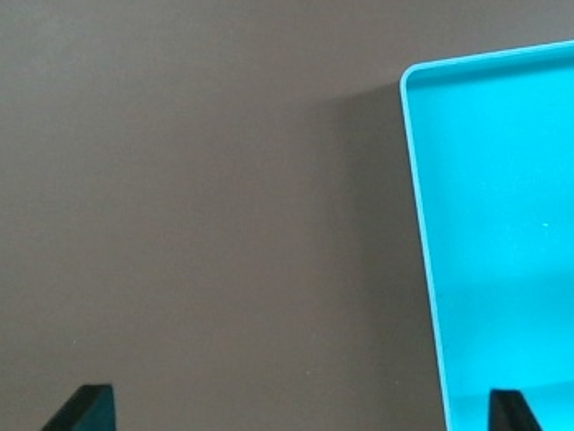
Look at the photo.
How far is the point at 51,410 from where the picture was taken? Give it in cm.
Depth: 63 cm.
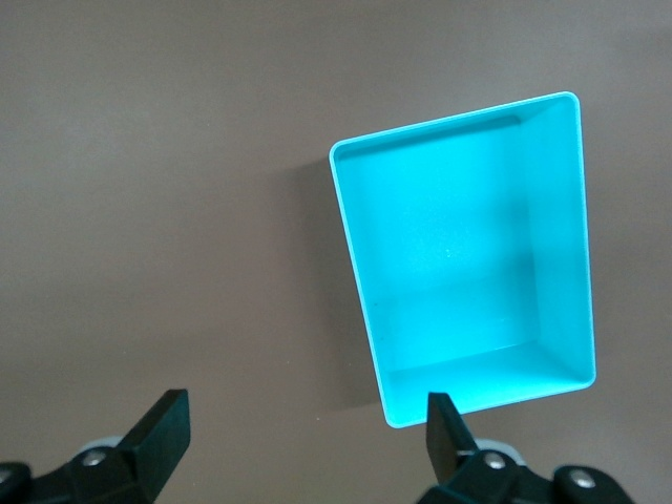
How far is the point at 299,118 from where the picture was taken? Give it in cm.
Depth: 47 cm.
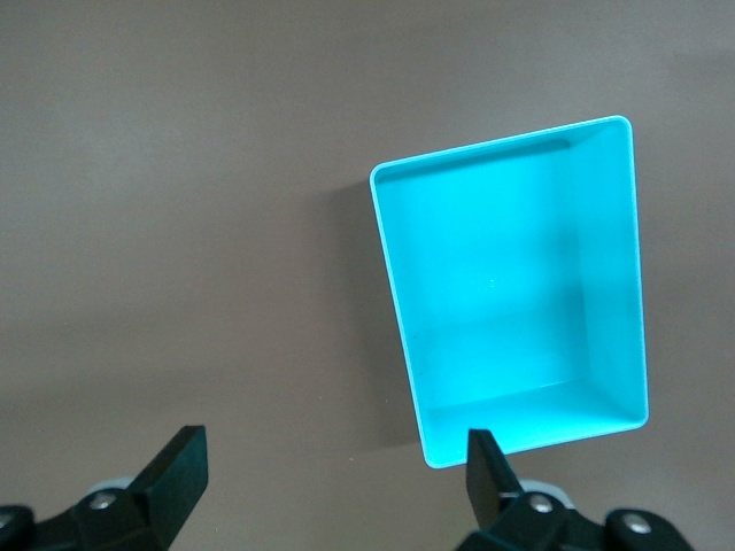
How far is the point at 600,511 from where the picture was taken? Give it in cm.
Depth: 60 cm.
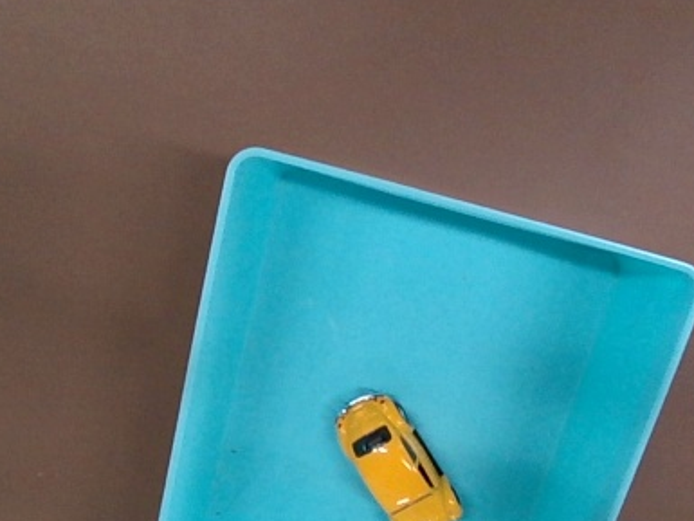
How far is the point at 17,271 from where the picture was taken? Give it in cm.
Depth: 46 cm.
